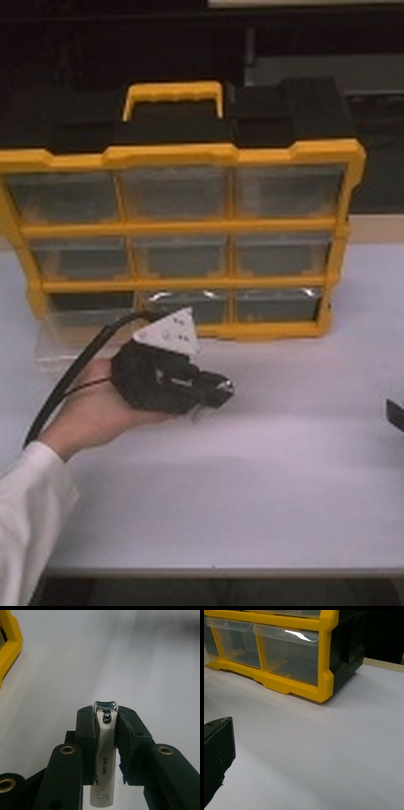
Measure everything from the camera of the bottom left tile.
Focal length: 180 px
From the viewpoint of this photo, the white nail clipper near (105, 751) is 10 centimeters away.
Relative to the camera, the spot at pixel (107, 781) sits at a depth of 10 centimeters.
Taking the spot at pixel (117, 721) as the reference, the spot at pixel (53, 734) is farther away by 11 centimeters.
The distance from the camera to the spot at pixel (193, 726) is 23 centimeters.
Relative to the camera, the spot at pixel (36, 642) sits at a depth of 28 centimeters.
